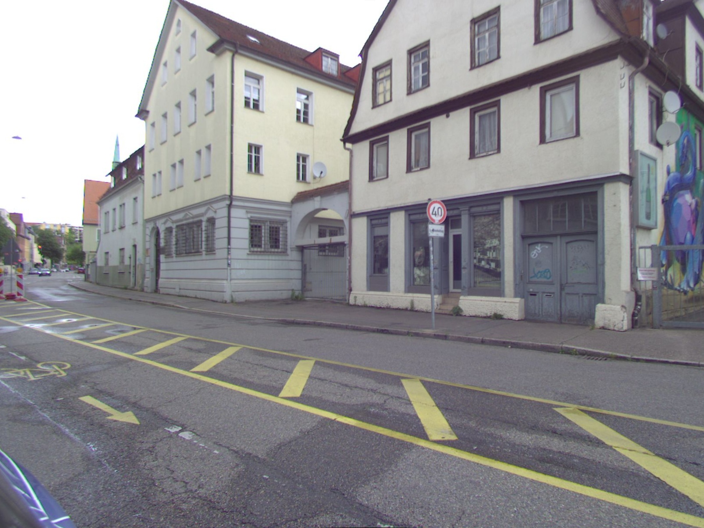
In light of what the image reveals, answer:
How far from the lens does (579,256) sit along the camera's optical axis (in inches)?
440

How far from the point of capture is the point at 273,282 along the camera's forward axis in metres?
20.6

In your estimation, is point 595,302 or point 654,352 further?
point 595,302

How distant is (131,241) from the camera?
3066 centimetres

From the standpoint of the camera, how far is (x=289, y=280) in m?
21.2

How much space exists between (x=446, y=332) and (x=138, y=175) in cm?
2592

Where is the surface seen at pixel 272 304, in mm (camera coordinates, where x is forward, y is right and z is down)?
(18705, -3360, 1677)

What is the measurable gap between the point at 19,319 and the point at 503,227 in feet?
49.2

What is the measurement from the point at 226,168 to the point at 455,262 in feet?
35.2

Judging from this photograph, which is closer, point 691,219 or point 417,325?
point 417,325

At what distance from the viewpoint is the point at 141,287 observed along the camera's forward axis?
1126 inches

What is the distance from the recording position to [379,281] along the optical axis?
54.0ft

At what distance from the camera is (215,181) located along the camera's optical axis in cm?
1986

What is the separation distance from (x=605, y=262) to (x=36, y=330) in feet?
46.4

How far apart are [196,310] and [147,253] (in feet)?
40.9

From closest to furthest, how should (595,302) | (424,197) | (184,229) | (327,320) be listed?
(595,302) → (327,320) → (424,197) → (184,229)

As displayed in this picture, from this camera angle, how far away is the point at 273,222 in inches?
820

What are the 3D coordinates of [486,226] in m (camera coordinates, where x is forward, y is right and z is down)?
(13.22, 4.11, -1.10)

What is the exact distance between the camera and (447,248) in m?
14.6

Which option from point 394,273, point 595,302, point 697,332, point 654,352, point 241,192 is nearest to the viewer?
point 654,352

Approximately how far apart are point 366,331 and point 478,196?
5.34 m

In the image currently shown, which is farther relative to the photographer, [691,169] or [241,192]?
[241,192]

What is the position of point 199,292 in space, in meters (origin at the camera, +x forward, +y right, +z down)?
(21.14, -7.22, 1.30)
